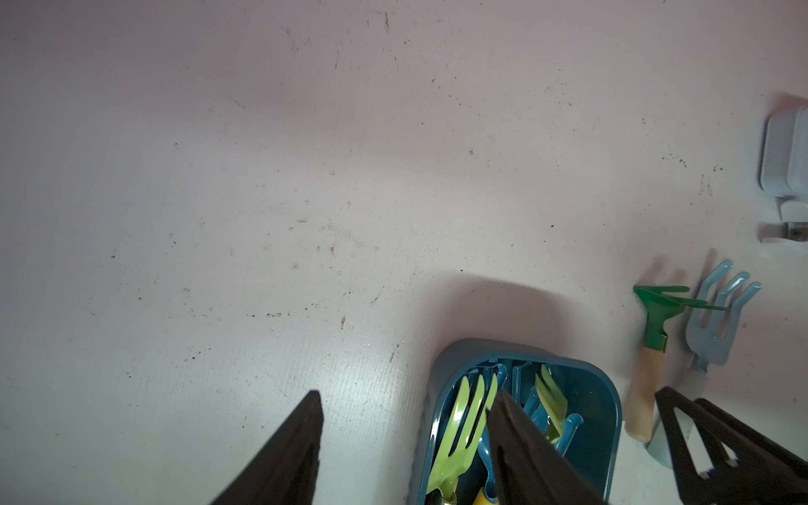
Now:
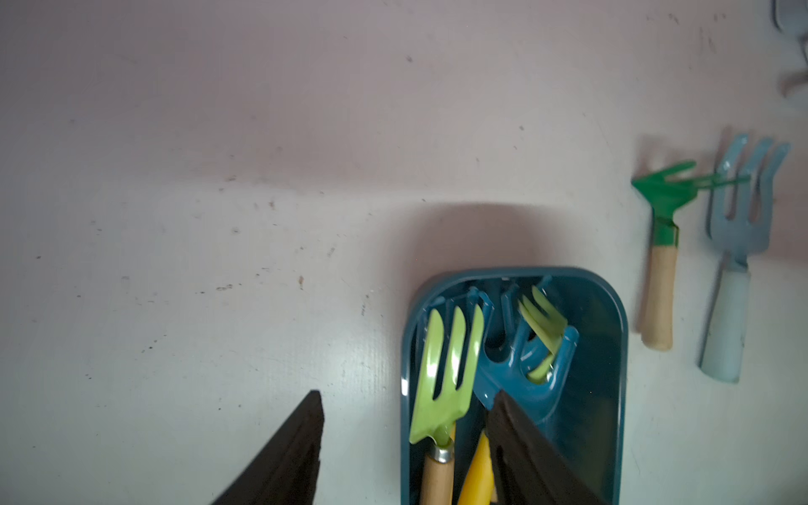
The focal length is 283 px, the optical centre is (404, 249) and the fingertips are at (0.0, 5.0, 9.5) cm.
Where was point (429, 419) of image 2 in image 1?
[441, 472]
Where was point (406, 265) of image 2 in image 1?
[437, 325]
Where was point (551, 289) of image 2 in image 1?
[556, 369]
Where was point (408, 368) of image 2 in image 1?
[438, 422]
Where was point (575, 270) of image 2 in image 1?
[584, 363]
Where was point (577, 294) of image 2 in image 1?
[578, 379]
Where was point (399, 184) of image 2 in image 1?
[443, 253]
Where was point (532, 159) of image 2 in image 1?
[556, 254]
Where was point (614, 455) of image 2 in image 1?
out of view
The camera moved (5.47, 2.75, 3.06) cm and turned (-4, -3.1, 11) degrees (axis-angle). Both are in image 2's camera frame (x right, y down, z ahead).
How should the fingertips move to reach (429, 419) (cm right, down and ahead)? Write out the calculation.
In image 1: (441, 472)
Lens distortion: small
Without the rotation = (441, 472) rotated by (4, 3.1, -11) degrees = (493, 432)
Shift in x = 493 - 429 = 64 px
Pixels from centre = 493 - 404 = 89 px
Depth = (focal length · move right - pixels from centre · move ahead) / shift = (283 · 5.47 - 89 · 3.06) / 64 = (1548.01 - 272.34) / 64 = 1275.67 / 64 = 19.9 cm
Right of the camera ≈ 1.8 cm
Down from the camera ≈ 11.2 cm
From the fingertips = (right, down, depth) - fingertips = (1.8, 11.2, 19.9) - (0.0, 5.0, 9.5) = (1.8, 6.2, 10.4) cm
Between the fingers? no
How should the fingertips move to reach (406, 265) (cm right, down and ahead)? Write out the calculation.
In image 1: (437, 325)
Lens distortion: small
Without the rotation = (437, 325) rotated by (4, 3.1, -11) degrees = (464, 296)
Shift in x = 464 - 406 = 58 px
Pixels from centre = 464 - 404 = 60 px
Depth = (focal length · move right - pixels from centre · move ahead) / shift = (283 · 5.47 - 60 · 3.06) / 58 = (1548.01 - 183.6) / 58 = 1364.41 / 58 = 23.5 cm
Right of the camera = (x - centre x) · depth / focal length = (406 - 404) · 23.5 / 283 = 0.2 cm
Down from the camera = (y - centre y) · depth / focal length = (265 - 249) · 23.5 / 283 = 1.3 cm
From the fingertips = (right, down, depth) - fingertips = (0.2, 1.3, 23.5) - (0.0, 5.0, 9.5) = (0.2, -3.7, 14.0) cm
Between the fingers? no
